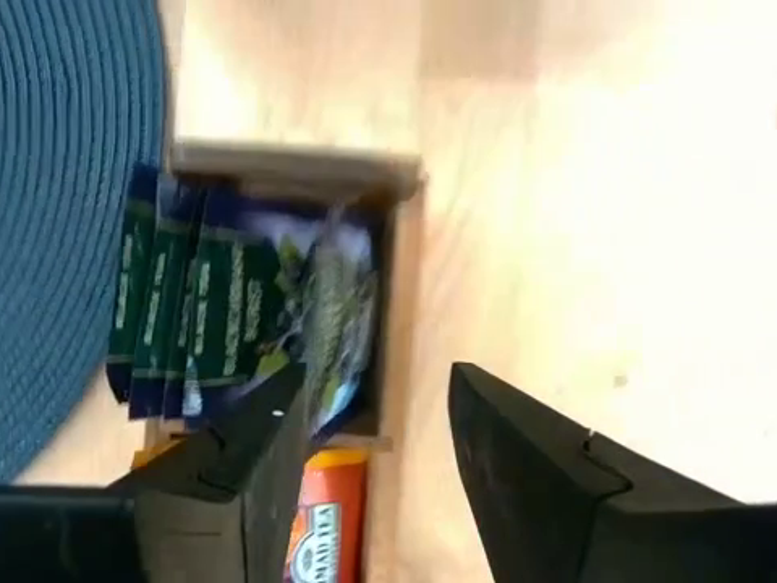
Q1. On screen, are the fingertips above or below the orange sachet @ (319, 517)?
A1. above

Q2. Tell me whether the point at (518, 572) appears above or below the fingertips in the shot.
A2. below

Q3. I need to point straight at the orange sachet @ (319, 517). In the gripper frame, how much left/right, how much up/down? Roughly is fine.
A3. left: 1 cm, down: 7 cm

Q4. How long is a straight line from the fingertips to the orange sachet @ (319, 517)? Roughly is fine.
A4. 8 cm

